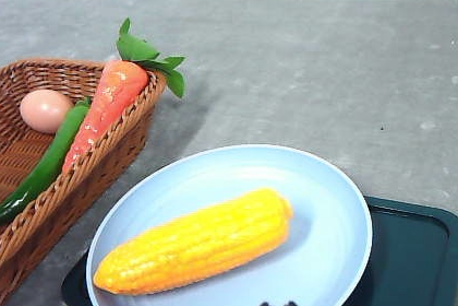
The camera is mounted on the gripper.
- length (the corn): 13.5 centimeters.
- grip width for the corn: 4.3 centimeters.
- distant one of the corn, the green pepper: The green pepper.
